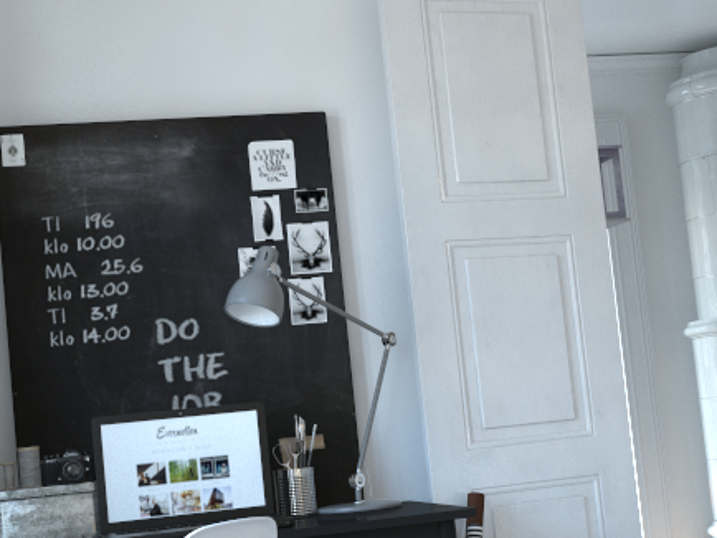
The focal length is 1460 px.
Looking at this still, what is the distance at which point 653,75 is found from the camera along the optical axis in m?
7.95

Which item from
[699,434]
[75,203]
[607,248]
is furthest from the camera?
[699,434]

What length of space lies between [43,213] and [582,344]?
1.61 metres

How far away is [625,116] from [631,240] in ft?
2.20

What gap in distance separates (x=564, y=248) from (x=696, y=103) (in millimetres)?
3440

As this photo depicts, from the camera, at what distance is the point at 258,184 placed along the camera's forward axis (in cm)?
423

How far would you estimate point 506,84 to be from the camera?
4374 millimetres

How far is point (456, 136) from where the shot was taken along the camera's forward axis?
4.29 m

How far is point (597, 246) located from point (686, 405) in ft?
11.7

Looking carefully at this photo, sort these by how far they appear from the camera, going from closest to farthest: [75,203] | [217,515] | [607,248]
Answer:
[217,515]
[75,203]
[607,248]

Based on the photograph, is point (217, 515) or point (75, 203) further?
point (75, 203)

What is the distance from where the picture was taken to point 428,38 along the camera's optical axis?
4.30 meters

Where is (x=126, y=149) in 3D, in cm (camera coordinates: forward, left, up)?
(417, 66, 34)

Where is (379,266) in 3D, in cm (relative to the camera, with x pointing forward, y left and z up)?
(434, -6, 1)

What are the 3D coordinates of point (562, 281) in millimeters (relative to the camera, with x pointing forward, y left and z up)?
(4359, -609, -37)

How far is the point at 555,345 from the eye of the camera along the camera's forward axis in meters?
4.31

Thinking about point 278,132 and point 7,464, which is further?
point 278,132

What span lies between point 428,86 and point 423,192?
32 centimetres

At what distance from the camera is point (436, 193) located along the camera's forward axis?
13.9 ft

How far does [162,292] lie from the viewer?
4.14 m

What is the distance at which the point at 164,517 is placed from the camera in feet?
12.3

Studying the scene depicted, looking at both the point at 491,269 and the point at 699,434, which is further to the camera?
the point at 699,434

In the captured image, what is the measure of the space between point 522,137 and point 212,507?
1.46m
